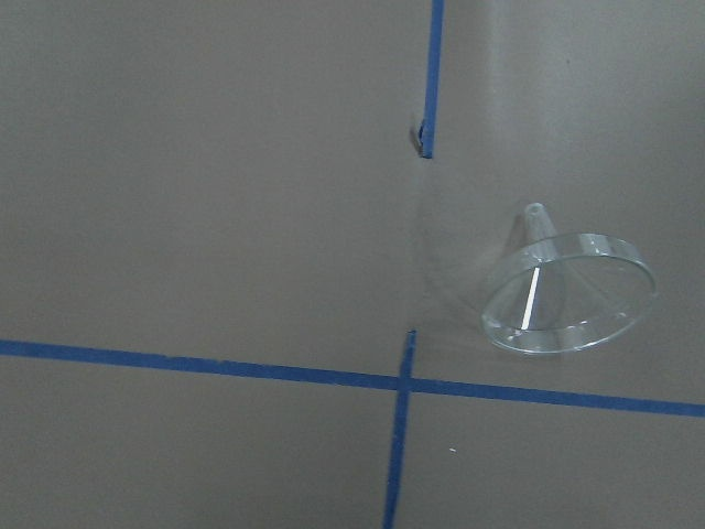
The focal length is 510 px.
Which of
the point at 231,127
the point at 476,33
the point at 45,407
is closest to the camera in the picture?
the point at 45,407

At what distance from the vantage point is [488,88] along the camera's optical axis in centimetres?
42.2

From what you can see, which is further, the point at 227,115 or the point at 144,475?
the point at 227,115

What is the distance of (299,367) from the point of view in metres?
0.362

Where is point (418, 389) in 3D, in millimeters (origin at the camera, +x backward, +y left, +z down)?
(-372, -47, 89)

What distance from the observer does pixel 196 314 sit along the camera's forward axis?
357mm

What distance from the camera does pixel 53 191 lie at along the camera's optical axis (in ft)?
1.168

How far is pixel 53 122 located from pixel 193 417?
23.0cm

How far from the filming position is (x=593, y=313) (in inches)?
15.87

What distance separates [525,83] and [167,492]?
0.413 m

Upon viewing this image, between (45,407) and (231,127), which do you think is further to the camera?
(231,127)

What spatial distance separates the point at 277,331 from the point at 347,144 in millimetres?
151

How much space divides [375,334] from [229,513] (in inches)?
6.08

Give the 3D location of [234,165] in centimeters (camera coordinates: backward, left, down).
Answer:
(-37.8, 8.8, -7.5)

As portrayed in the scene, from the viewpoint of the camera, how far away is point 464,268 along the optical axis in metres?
0.393

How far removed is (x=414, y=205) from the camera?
0.395 m

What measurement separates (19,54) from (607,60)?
47.0 cm

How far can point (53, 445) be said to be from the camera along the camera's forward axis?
1.086ft

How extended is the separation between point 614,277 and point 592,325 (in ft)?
0.147

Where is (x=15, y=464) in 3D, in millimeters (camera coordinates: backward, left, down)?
(-326, 216, 126)

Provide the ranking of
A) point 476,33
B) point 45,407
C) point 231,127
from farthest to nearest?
point 476,33
point 231,127
point 45,407

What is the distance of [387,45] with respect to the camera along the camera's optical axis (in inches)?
16.31
